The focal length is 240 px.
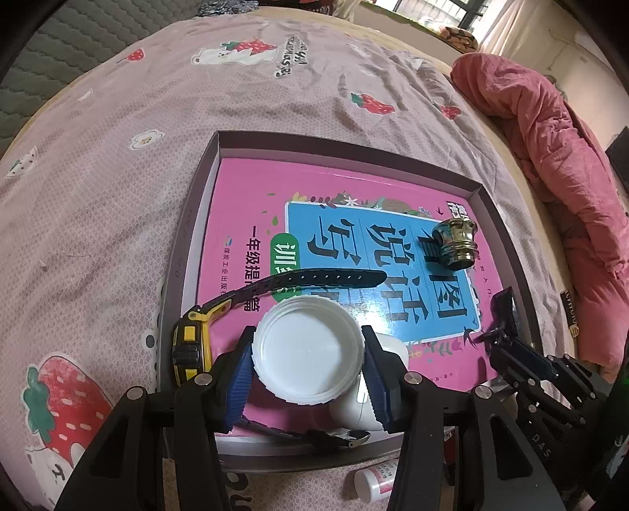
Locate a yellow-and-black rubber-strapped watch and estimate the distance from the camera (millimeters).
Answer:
(193, 346), 95 millimeters

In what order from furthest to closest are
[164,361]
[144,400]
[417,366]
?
[417,366] → [164,361] → [144,400]

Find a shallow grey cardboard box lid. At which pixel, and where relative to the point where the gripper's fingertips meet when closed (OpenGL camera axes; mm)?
[189, 220], offset (-75, 65, -5)

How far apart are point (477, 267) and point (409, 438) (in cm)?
21.7

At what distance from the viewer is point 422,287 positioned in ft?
0.577

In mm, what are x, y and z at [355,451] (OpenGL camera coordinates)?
(23, -95, -99)

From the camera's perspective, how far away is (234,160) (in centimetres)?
18.8

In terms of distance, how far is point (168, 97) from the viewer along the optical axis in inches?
8.07

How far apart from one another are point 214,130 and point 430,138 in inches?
11.88

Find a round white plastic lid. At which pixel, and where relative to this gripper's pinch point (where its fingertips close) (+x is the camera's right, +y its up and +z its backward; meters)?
(307, 350), offset (-0.001, -0.002, 0.025)

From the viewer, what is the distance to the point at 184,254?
12.9 centimetres

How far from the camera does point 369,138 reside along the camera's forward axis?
25.0cm

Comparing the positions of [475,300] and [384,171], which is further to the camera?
[384,171]

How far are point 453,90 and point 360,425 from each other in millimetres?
690

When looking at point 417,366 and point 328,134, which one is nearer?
point 417,366

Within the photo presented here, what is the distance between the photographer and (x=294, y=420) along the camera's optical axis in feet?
0.386

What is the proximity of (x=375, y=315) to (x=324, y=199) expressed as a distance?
0.330 ft

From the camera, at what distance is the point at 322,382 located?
0.099 meters

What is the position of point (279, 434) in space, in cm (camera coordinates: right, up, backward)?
(-1.7, -8.8, -10.7)

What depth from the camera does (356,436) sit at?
10.5cm
